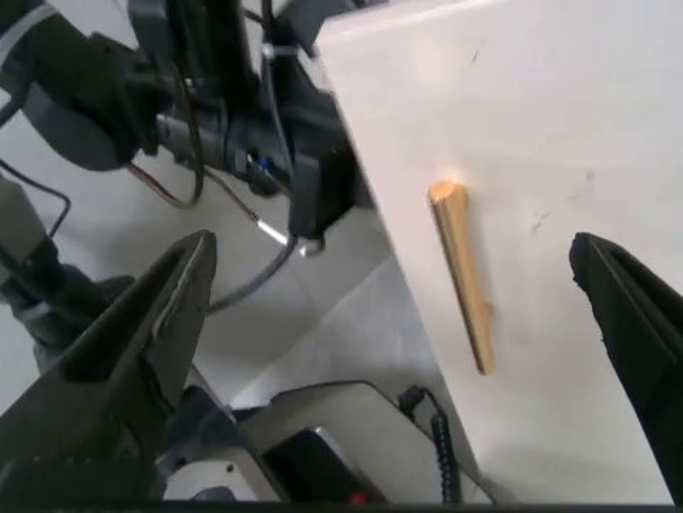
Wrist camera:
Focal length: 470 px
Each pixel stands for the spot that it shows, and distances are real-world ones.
Any idea how far pixel column 281, row 318 is from pixel column 80, row 369? Reply in plain English.
=> It's about 92.7 centimetres.
What's the camera's distance to pixel column 6, row 449? Reply in plain English.
=> It's roughly 6.4 centimetres from the lens.
Give me the range from the camera to pixel column 145, row 211. Reply in plain English.
=> 73.9 centimetres.
